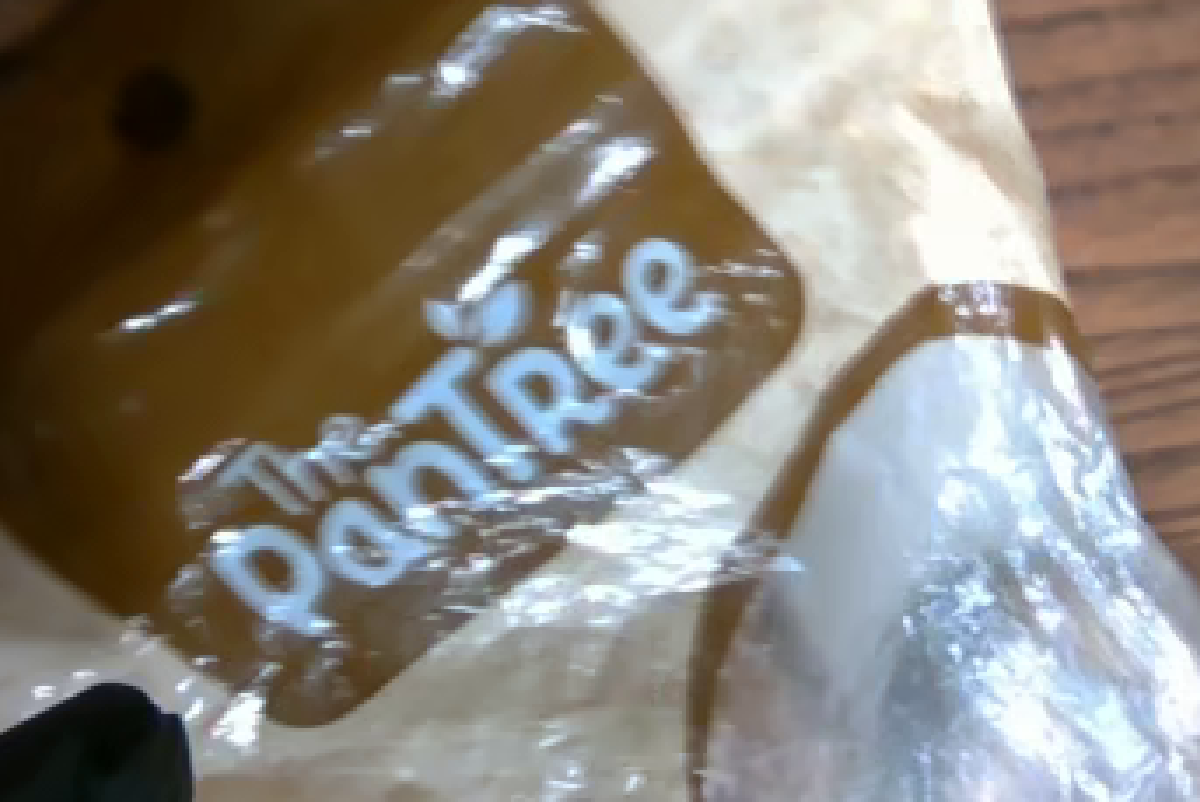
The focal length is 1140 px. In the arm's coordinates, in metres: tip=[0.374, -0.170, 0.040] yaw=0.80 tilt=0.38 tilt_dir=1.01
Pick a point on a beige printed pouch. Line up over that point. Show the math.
Beige printed pouch: pixel (421, 379)
Going straight down, the gripper lands at: (575, 521)
Gap right in the image ~ -0.016 m
Gap up in the image ~ 0.021 m
Image right, in the arm's axes = (cos(yaw), sin(yaw)) = (cos(0.80), sin(0.80)) = (0.697, 0.717)
Image up, in the arm's axes = (-sin(yaw), cos(yaw)) = (-0.717, 0.697)
Move = gap right * image right + gap up * image up = -0.016 * (0.697, 0.717) + 0.021 * (-0.717, 0.697) = (-0.026, 0.003) m
New position = tip + move = (0.374, -0.170) + (-0.026, 0.003) = (0.348, -0.167) m
Distance to move = sqrt((-0.026)**2 + 0.003**2) = 0.026 m
Lined up before the move (within 0.02 m)? 0.026 >= 0.02, so no
